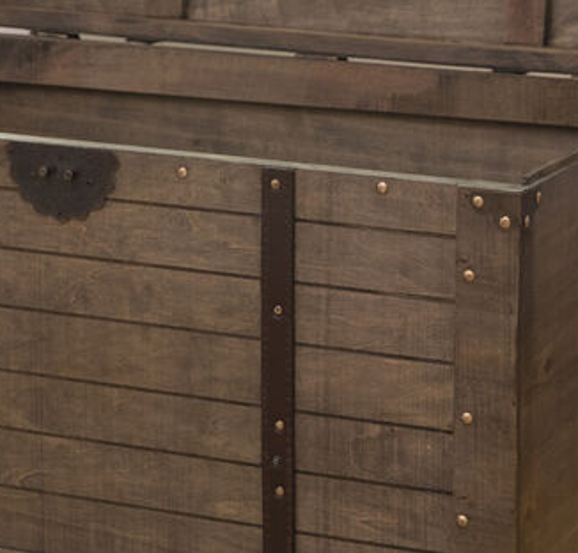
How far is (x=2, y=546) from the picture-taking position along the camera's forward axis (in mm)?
2249

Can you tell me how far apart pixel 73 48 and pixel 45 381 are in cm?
58

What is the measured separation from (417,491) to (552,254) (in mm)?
264

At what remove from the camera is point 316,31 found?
2.49m

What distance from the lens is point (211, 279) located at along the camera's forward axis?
82.3 inches

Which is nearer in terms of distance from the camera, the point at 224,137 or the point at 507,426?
the point at 507,426

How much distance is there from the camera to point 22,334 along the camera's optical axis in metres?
2.18

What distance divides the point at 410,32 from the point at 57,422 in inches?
24.8

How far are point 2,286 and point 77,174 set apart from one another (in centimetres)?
15

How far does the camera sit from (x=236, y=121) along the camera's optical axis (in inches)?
102

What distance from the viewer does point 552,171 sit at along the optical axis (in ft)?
6.58

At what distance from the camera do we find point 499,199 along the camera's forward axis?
1954 mm

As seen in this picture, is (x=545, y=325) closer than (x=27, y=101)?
Yes

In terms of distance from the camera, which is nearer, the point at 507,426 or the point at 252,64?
the point at 507,426

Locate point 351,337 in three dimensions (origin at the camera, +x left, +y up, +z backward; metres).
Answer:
(-0.06, -0.06, -2.06)

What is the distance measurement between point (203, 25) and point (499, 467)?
0.75 m

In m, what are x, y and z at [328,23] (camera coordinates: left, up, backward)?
(-0.05, 0.30, -2.49)

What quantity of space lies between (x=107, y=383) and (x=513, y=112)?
0.59m

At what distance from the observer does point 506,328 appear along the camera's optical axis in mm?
1981

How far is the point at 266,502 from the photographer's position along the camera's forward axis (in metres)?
2.13

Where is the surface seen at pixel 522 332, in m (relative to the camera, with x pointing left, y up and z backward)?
(-0.21, -0.05, -1.98)
